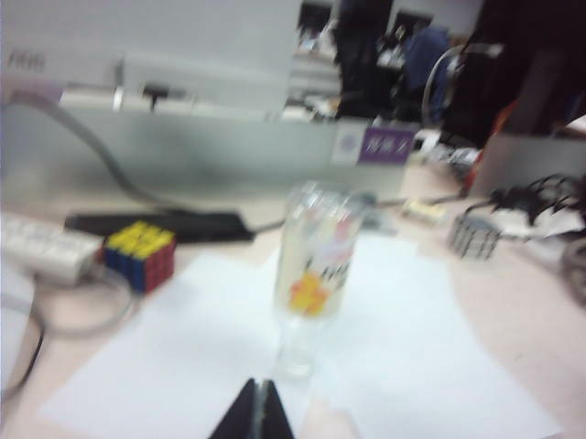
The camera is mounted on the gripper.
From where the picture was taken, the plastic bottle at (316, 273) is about 34.4 cm away.
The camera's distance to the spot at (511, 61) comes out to 101.3 cm.
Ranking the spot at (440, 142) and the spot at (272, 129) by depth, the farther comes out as the spot at (440, 142).
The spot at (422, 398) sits 42.6 cm from the camera.
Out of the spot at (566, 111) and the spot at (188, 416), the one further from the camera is the spot at (566, 111).
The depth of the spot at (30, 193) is 63.4 cm.
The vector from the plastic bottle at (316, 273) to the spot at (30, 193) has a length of 52.0 cm.
